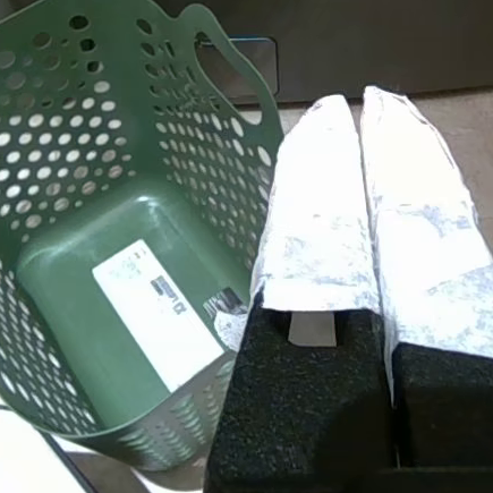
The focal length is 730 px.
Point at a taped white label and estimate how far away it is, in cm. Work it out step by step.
Location: (175, 339)
Opposite edges: (130, 331), (183, 295)
Size in pixels = √((183 − 130)² + (331 − 295)²) = 64 px
Physical size ≈ 6.9 cm
Distance = focal length × physical size / size in pixels = 730 × 6.9 / 64 = 78.7 cm
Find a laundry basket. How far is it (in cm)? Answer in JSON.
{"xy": [74, 161], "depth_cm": 80.5}
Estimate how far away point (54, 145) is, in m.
0.770
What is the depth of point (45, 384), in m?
0.624
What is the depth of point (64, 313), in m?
0.806
